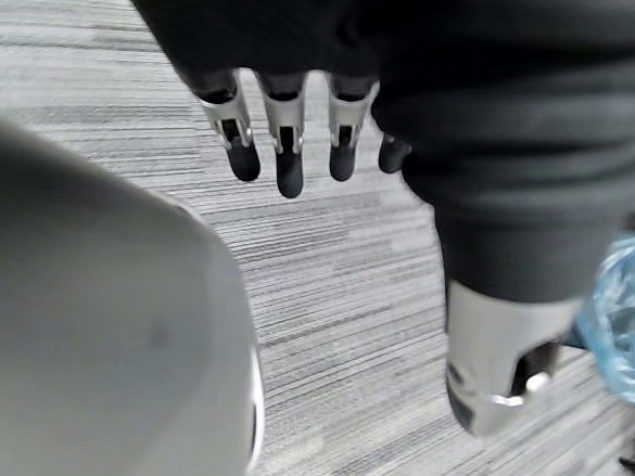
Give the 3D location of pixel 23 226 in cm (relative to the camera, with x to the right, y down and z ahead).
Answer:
(-10.3, -0.4, 11.7)

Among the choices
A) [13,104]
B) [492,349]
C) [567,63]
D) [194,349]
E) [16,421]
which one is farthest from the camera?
[13,104]

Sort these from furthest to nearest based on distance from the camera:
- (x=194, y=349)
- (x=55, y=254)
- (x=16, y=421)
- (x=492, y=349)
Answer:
(x=194, y=349)
(x=55, y=254)
(x=16, y=421)
(x=492, y=349)

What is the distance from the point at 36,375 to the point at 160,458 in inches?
2.31

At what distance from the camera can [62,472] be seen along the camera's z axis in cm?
10.2

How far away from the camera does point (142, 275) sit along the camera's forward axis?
0.147 meters

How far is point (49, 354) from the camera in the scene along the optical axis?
105 mm

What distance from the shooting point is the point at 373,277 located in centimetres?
67.8

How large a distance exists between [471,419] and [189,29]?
11.1 centimetres

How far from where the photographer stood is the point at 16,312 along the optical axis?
103mm

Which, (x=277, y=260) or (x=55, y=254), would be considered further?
(x=277, y=260)

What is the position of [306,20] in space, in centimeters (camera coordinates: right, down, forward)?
(-0.2, -4.0, 6.2)

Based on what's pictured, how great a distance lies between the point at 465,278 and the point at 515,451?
0.979 meters

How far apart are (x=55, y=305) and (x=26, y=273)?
0.014 metres

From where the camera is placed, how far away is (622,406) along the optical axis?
0.979 m

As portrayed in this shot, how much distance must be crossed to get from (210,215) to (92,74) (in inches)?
11.05

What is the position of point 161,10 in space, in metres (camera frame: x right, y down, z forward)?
(-0.032, -0.046, 0.069)

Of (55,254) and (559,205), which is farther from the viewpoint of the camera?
(55,254)

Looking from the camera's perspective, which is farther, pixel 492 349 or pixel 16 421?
pixel 16 421

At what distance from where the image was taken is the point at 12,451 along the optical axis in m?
0.092

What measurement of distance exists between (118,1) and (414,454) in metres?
0.996

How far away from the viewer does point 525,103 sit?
44 mm

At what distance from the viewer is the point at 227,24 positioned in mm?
69
